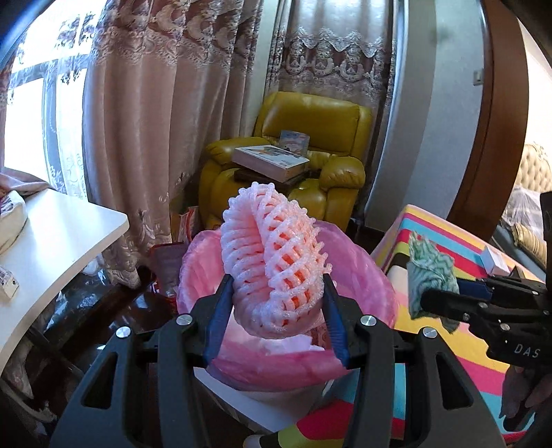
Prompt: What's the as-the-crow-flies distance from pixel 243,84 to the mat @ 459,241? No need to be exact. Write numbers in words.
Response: One hundred forty-eight centimetres.

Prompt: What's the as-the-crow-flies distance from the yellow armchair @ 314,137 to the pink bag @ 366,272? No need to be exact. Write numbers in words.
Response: One hundred thirty-six centimetres.

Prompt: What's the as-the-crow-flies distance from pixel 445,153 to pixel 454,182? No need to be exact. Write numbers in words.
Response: Twenty-five centimetres.

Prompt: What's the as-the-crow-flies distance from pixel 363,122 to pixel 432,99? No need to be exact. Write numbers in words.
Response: Sixty centimetres.

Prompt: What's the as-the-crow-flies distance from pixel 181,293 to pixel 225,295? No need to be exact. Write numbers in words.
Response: Twelve centimetres.

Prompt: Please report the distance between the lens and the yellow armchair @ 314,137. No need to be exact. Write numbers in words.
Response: One hundred forty centimetres.

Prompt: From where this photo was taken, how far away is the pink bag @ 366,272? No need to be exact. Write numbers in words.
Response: Twenty-five centimetres.

